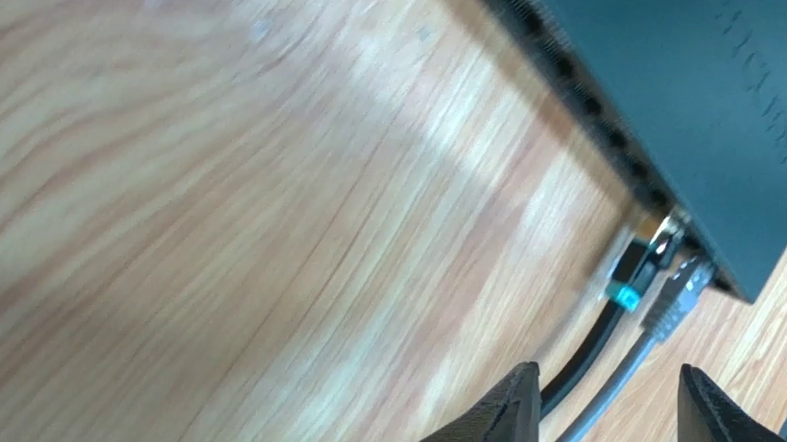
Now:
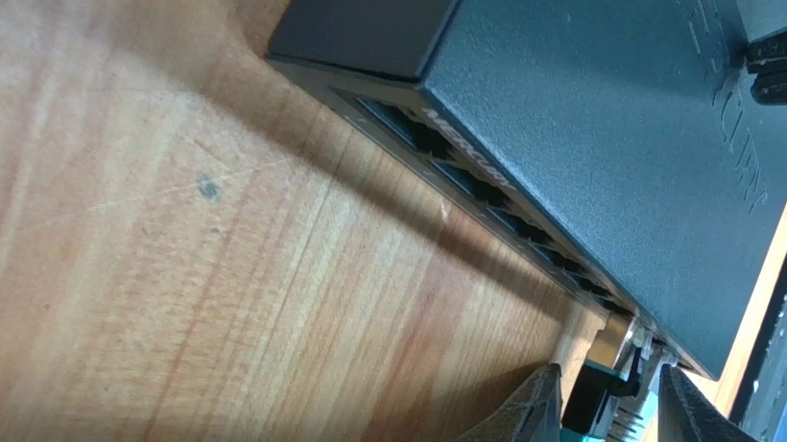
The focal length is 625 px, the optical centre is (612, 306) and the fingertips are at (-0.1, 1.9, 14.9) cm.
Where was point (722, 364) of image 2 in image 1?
[752, 287]
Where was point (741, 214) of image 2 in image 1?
[774, 156]
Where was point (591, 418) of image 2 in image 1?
[631, 272]
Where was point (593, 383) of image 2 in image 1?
[635, 251]
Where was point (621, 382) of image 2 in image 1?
[655, 254]
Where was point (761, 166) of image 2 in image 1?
out of view
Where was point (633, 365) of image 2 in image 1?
[667, 246]
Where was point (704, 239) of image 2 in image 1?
[736, 158]
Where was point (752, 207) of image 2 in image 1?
[786, 158]
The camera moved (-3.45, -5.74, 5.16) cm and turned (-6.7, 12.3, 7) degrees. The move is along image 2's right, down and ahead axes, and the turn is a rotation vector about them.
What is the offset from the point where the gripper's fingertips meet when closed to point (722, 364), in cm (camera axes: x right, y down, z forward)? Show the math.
In image 1: (752, 287)
Lens distortion: small
Without the rotation = (752, 287) rotated by (6.7, -12.3, -7) degrees = (609, 206)
Parallax in y = 206 - 364 = -158 px
Pixels from centre = 206 - 306 = -100 px
Depth = (focal length * move down - pixels from centre * move ahead) / parallax = (625 * (-5.74) - (-100) * 5.16) / (-158) = (-3587.5 - (-516)) / (-158) = -3071.5 / (-158) = 19.4 cm
Right of the camera = (x - centre x) * depth / focal length = (722 - 612) * 19.4 / 625 = 3.4 cm
Down from the camera = (y - centre y) * depth / focal length = (364 - 306) * 19.4 / 625 = 1.8 cm
From the fingertips = (right, down, depth) - fingertips = (3.4, 1.8, 19.4) - (-0.1, 1.9, 14.9) = (3.5, -0.1, 4.5) cm
Is that point where the fingertips would close? no
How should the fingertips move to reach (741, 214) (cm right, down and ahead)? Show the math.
In image 1: (774, 156)
Lens distortion: small
Without the rotation = (774, 156) rotated by (6.7, -12.3, -7) degrees = (616, 71)
Parallax in y = 71 - 214 = -143 px
Pixels from centre = 71 - 306 = -235 px
Depth = (focal length * move down - pixels from centre * move ahead) / parallax = (625 * (-5.74) - (-235) * 5.16) / (-143) = (-3587.5 - (-1212.6)) / (-143) = -2374.9 / (-143) = 16.6 cm
Right of the camera = (x - centre x) * depth / focal length = (741 - 612) * 16.6 / 625 = 3.4 cm
Down from the camera = (y - centre y) * depth / focal length = (214 - 306) * 16.6 / 625 = -2.4 cm
From the fingertips = (right, down, depth) - fingertips = (3.4, -2.4, 16.6) - (-0.1, 1.9, 14.9) = (3.5, -4.3, 1.7) cm
Is that point where the fingertips would close? no
